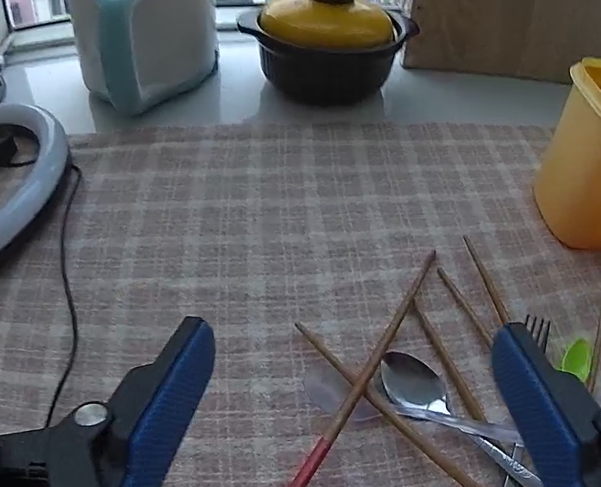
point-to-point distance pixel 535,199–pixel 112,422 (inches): 16
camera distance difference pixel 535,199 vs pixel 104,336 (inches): 4
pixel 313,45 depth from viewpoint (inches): 16
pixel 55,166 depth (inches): 14
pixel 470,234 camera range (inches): 14
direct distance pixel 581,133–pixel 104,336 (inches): 15
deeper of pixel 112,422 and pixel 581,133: pixel 581,133
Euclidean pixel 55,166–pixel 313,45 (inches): 11
